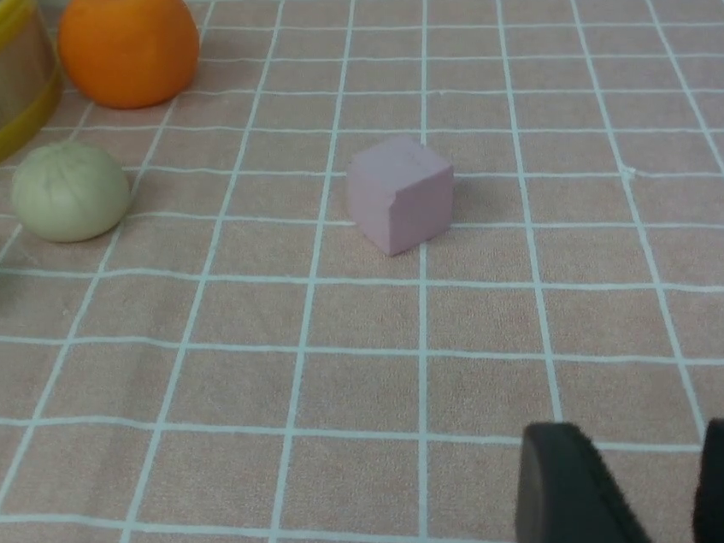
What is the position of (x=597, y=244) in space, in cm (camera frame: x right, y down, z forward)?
(10.6, -1.2, 35.9)

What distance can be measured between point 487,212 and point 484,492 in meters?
0.154

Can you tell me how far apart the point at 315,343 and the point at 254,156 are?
5.63 inches

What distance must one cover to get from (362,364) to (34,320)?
0.478 feet

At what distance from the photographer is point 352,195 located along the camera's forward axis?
14.31 inches

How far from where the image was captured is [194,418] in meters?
0.291

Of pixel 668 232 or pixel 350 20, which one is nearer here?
pixel 668 232

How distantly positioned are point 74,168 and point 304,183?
0.114 m

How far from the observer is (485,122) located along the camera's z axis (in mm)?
438

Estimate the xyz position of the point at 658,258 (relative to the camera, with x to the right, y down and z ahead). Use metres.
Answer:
(0.130, -0.005, 0.352)

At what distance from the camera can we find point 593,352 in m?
0.312

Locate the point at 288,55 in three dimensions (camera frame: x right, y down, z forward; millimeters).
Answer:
(-48, -139, 501)

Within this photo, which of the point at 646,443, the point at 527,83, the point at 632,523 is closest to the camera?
the point at 632,523

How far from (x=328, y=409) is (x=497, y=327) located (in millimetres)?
80

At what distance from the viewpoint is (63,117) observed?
0.452 meters

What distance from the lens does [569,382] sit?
0.989ft

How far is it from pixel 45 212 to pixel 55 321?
0.055 metres

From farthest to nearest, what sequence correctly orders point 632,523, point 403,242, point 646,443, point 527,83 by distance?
point 527,83, point 403,242, point 646,443, point 632,523

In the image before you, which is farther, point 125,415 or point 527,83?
point 527,83

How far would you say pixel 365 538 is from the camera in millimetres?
254

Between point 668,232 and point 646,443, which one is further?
point 668,232

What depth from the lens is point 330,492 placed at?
267 millimetres

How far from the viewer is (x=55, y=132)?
442 mm
